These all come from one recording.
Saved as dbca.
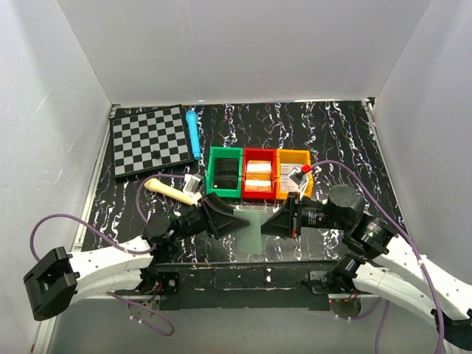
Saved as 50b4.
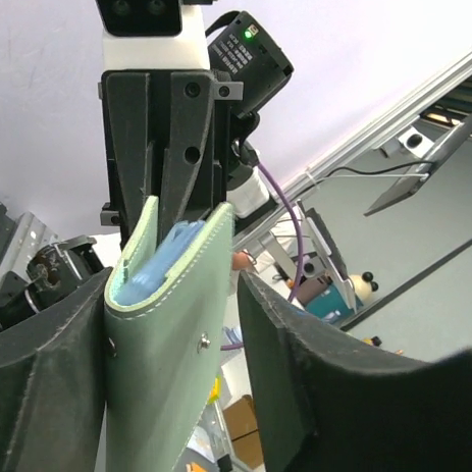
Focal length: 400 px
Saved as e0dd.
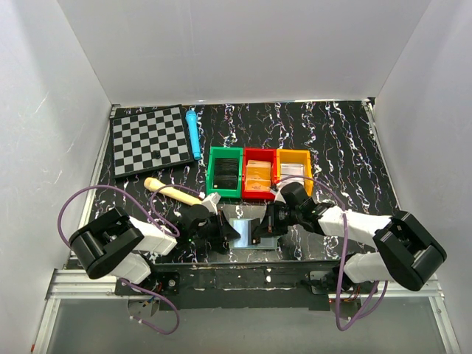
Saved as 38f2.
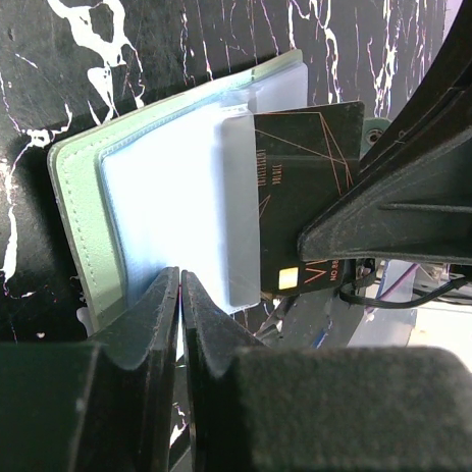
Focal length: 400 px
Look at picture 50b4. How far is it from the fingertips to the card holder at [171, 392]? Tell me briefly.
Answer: The fingertips are 4.0 cm from the card holder at [171, 392].
